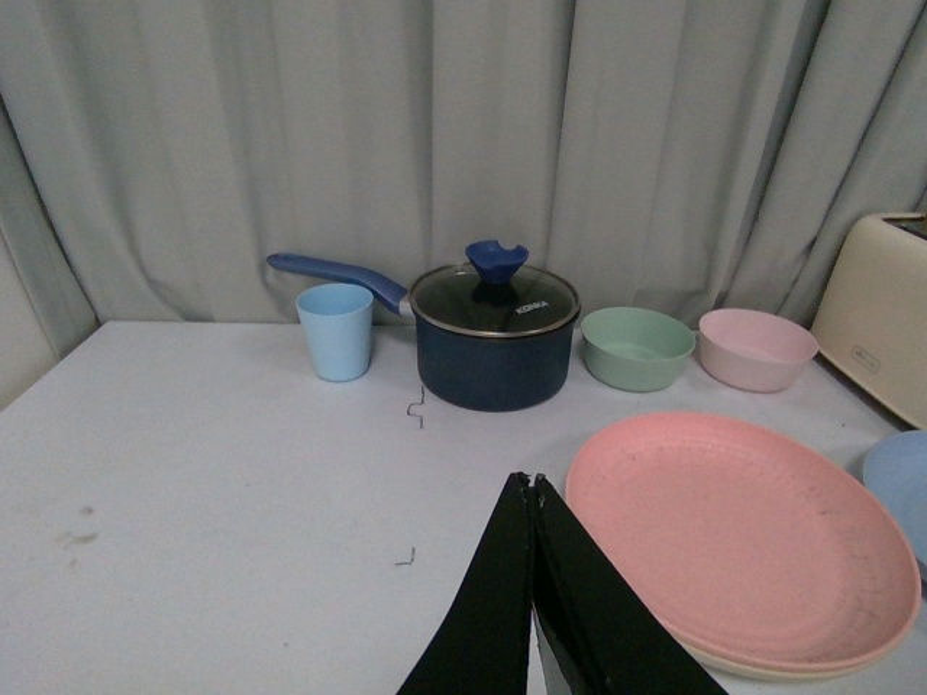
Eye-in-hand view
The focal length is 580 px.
How wide does the hand have to open to take the green bowl at 635,365? Use meters. A rough figure will do.

0.11

The pink plate at 764,556 and the green bowl at 635,365: distance? Use meters. A rough figure will do.

0.22

Check which of the green bowl at 635,365 and the pink plate at 764,556 is farther from the camera.

green bowl

